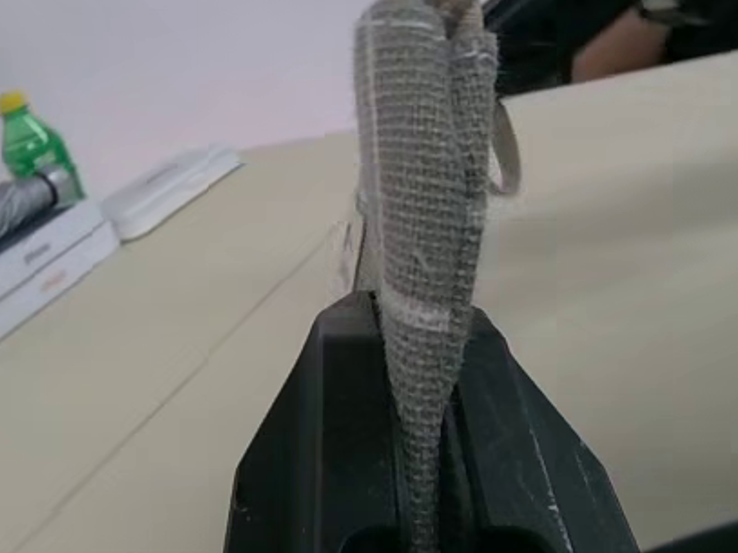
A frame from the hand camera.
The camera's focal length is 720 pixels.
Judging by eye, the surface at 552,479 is 2.4 inches from the camera.
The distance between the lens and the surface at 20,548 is 11.1 inches.
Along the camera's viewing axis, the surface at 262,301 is 16.8 inches out.
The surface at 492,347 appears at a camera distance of 2.7 inches.
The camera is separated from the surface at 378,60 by 2.7 inches.
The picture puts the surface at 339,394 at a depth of 2.5 inches.
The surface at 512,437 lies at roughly 2.5 inches from the camera.
